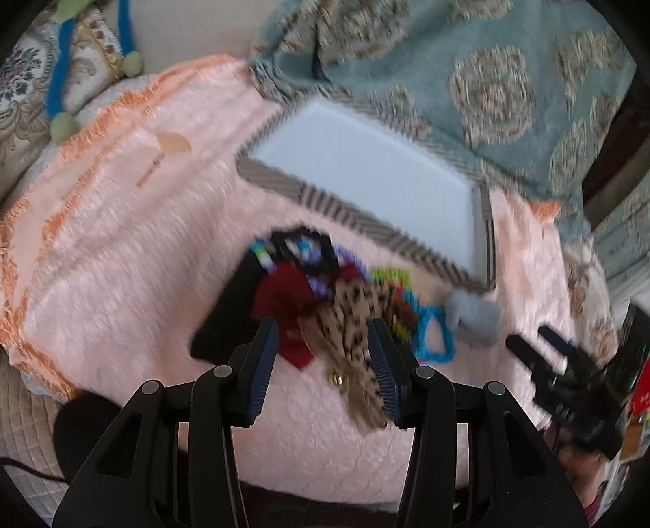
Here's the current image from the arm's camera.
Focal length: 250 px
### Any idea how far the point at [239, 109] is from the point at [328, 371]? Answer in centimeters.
37.2 cm

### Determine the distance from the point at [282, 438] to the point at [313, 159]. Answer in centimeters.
30.2 cm

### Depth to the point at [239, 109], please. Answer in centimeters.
31.5 cm

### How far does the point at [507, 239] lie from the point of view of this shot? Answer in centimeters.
33.0 cm

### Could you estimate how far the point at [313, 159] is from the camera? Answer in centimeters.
29.7 cm

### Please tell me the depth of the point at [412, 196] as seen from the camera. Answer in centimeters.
31.6 cm

